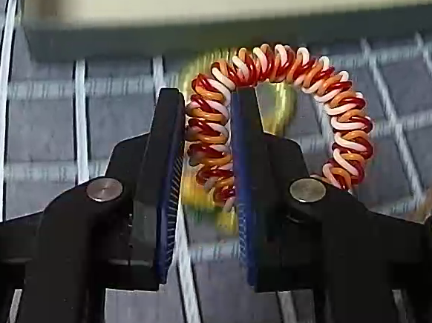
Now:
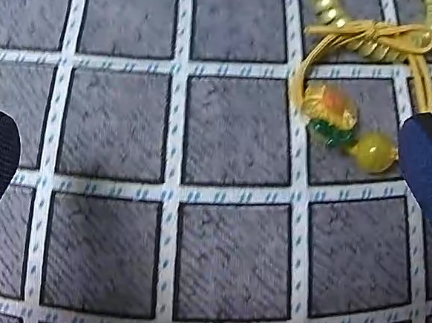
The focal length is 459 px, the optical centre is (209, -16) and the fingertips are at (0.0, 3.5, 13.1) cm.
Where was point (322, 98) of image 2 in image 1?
[189, 184]
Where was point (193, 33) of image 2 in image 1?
[88, 142]
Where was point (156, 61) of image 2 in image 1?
[63, 166]
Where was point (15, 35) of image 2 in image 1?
out of view
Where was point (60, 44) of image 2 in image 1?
out of view
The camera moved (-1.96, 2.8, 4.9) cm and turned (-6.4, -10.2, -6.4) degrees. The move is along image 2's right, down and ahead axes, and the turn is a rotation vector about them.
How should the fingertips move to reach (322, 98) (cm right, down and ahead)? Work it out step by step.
In image 1: (189, 184)
Lens distortion: too large to triangulate
Estimated depth ≈ 14.1 cm
Right of the camera ≈ 3.6 cm
Down from the camera ≈ 3.7 cm
Offset = (right, down, depth) - fingertips = (3.6, 3.7, 14.1) - (0.0, 3.5, 13.1) = (3.6, 0.2, 1.0) cm
Between the fingers? maybe
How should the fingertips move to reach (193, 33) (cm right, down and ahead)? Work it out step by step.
In image 1: (88, 142)
Lens distortion: too large to triangulate
Estimated depth ≈ 16.0 cm
Right of the camera = (x - centre x) × depth / focal length = (193 - 209) × 16.0 / 459 = -0.6 cm
Down from the camera = (y - centre y) × depth / focal length = (33 - (-16)) × 16.0 / 459 = 1.7 cm
Offset = (right, down, depth) - fingertips = (-0.6, 1.7, 16.0) - (0.0, 3.5, 13.1) = (-0.6, -1.8, 2.9) cm
Between the fingers? no
